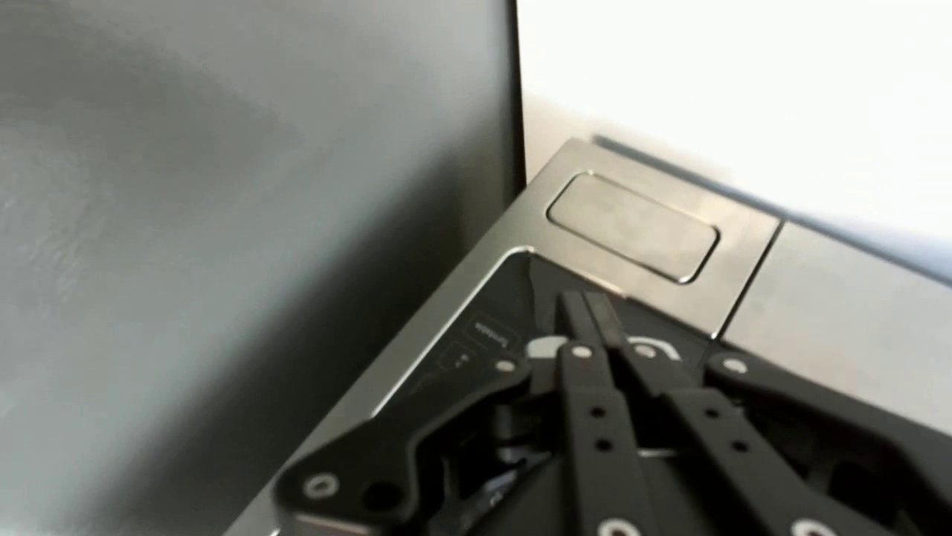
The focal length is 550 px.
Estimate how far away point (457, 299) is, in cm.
21.0
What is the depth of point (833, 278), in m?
0.20
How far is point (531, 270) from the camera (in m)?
0.21
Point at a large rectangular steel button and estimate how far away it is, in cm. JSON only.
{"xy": [634, 227], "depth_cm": 22.0}
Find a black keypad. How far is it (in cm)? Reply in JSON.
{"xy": [486, 333], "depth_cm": 20.1}
